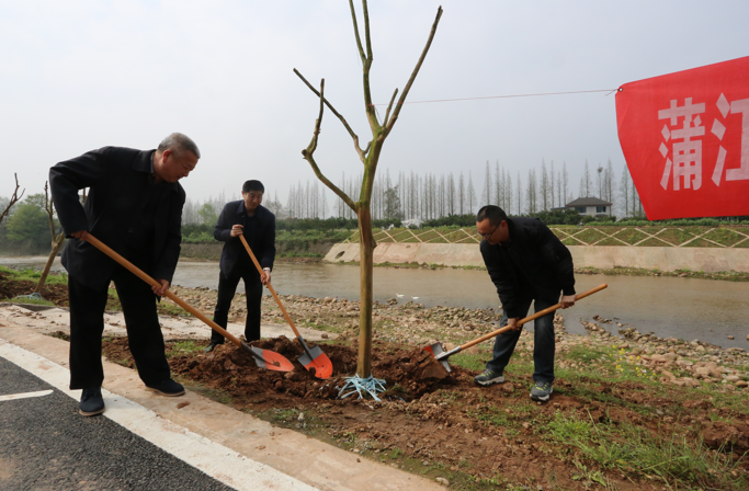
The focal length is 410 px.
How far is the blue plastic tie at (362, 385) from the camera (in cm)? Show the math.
Endpoints: (343, 386), (385, 390)
Actual span ≈ 30.8 cm
Span in the image = √((385 − 343)² + (390 − 386)²) = 42 px
Depth = focal length × actual span / span in the image = 410 × 30.8 / 42 = 300.7 cm
